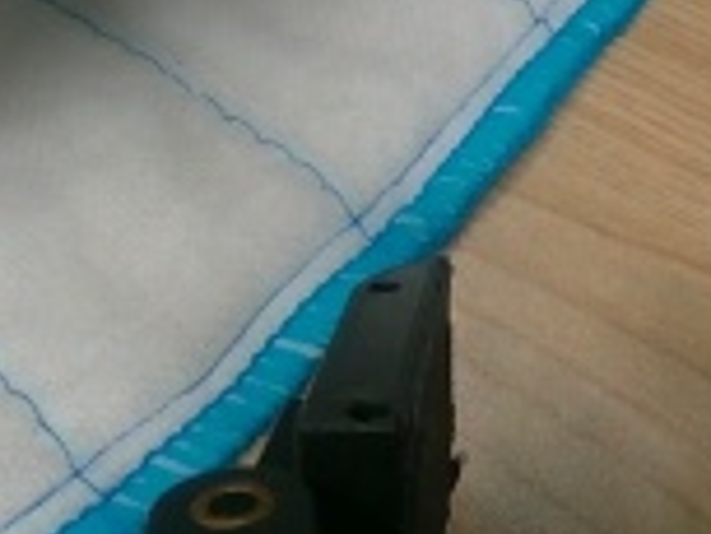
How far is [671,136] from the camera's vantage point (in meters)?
0.140

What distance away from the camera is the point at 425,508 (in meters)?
0.078

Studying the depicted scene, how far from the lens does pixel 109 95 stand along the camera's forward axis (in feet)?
0.502

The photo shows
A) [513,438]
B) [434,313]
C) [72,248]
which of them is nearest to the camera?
[434,313]

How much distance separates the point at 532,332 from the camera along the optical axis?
126mm

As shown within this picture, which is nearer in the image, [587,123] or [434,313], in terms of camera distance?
[434,313]

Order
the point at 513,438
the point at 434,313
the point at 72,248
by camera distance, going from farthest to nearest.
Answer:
the point at 72,248 > the point at 513,438 > the point at 434,313

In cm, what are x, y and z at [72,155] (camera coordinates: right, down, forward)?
(-3.9, -1.5, 14.8)

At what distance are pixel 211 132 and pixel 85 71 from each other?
0.075ft

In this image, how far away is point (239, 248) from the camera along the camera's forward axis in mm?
136

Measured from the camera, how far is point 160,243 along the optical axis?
0.452 ft

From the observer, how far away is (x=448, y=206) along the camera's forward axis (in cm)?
13.6

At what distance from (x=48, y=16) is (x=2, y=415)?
0.217 feet

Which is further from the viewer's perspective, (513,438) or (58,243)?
(58,243)

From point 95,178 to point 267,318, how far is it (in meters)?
0.034

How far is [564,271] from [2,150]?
0.263 feet

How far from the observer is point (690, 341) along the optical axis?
0.401ft

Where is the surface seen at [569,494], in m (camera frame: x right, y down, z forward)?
(0.025, 0.026, 0.114)

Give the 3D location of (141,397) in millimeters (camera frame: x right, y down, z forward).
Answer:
(-25, 16, 126)

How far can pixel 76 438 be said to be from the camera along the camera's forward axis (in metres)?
0.123

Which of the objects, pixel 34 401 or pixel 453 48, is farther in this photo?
pixel 453 48

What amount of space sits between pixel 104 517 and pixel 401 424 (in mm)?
57
